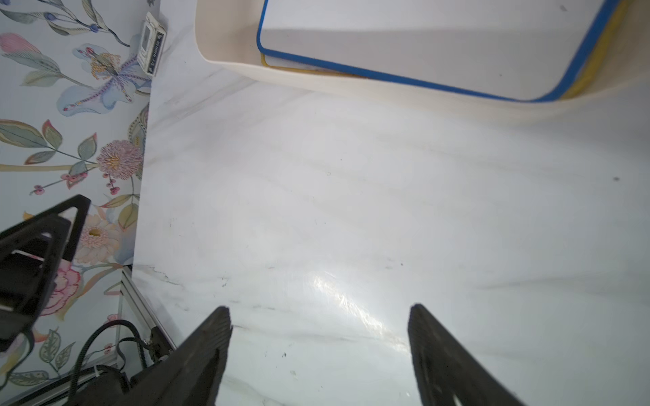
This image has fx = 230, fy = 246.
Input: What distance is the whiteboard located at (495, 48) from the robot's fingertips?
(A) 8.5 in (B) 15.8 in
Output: (A)
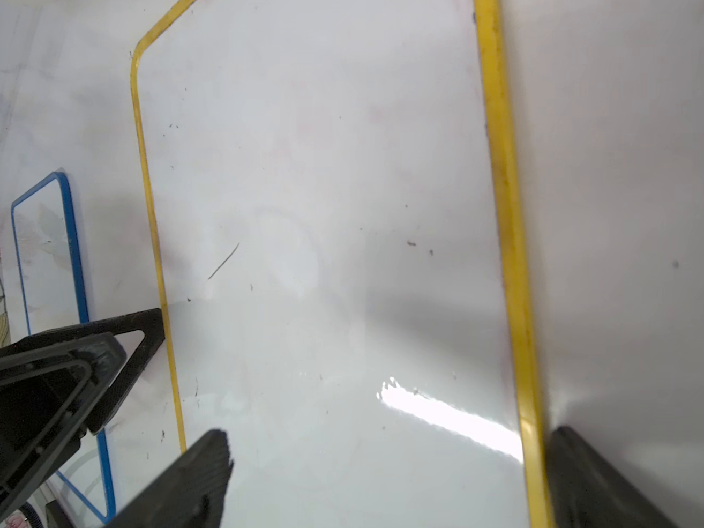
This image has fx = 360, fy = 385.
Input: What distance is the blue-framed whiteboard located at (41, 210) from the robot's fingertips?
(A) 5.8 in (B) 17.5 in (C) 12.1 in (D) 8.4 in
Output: (B)
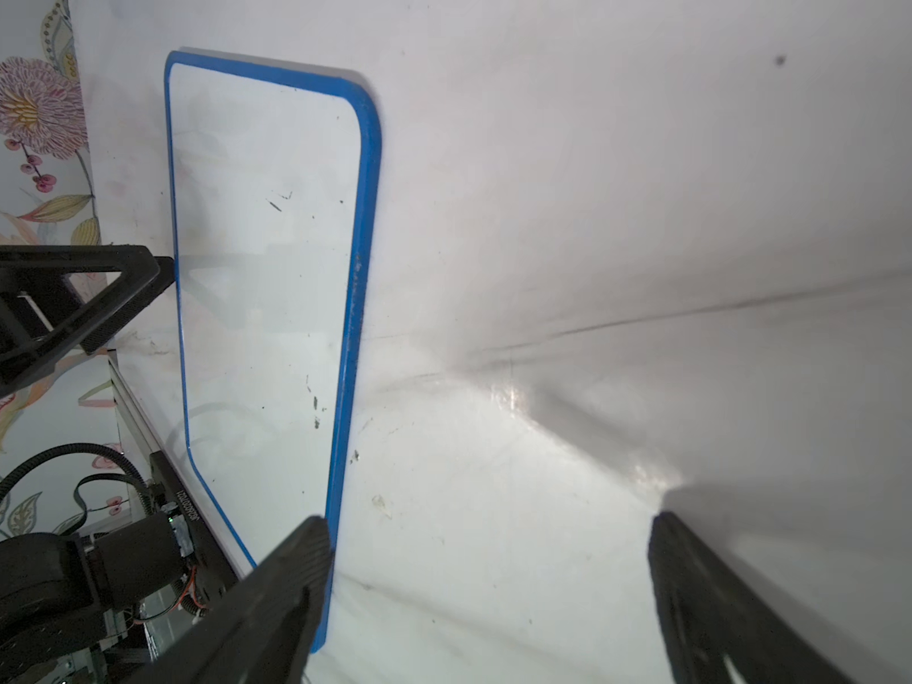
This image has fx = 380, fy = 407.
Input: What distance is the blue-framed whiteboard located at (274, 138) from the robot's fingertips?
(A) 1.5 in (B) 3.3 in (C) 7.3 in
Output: (C)
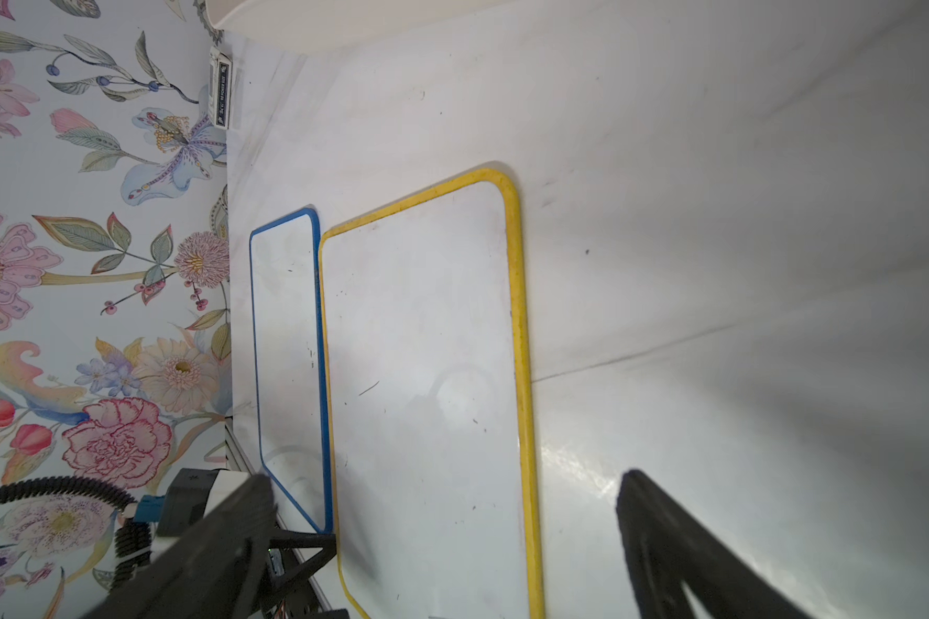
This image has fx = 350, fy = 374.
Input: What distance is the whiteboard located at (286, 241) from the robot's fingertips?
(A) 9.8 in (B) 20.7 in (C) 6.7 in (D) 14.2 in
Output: (D)
